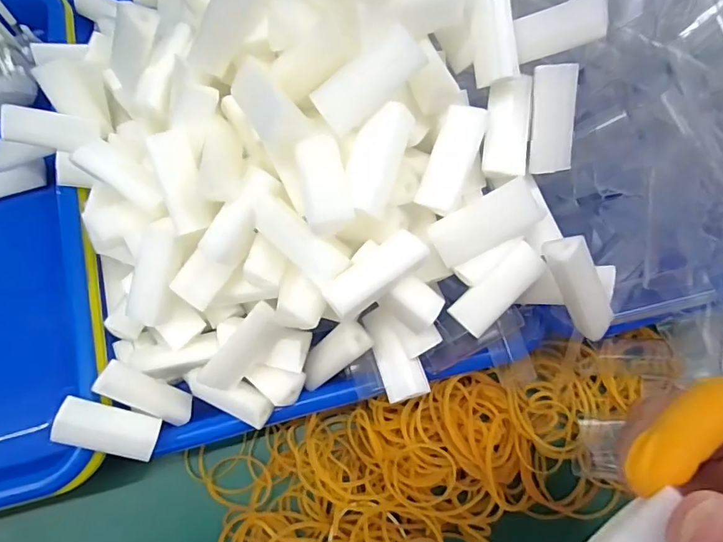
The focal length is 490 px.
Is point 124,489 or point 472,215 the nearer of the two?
point 472,215

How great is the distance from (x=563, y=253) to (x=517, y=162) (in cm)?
4.8

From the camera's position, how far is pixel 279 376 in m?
0.238

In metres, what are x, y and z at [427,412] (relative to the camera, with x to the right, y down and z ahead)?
(0.034, 0.073, 0.250)

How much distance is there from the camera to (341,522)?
9.63 inches

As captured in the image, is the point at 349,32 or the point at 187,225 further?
the point at 187,225

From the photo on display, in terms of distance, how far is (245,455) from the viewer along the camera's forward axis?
26.7 centimetres

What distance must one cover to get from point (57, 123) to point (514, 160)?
23.5 cm

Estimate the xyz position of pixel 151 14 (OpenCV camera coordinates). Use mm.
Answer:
(-99, -121, 228)

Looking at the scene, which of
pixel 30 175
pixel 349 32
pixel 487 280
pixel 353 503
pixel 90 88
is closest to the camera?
pixel 349 32

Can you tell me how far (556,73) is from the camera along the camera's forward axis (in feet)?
0.689

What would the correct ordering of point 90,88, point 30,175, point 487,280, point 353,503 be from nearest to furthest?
1. point 487,280
2. point 353,503
3. point 90,88
4. point 30,175

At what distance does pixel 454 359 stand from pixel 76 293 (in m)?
0.204

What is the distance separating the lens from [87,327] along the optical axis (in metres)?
0.249

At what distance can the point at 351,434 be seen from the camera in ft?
0.855

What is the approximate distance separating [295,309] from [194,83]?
0.381ft

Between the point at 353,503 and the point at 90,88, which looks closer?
the point at 353,503

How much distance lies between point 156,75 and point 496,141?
167 mm

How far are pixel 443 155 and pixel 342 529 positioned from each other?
0.189m

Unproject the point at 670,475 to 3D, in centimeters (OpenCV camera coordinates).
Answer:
(9.3, 6.2, 14.8)

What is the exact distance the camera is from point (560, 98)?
214 mm

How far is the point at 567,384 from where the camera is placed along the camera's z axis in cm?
27.4

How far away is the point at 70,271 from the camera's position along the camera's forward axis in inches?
10.05
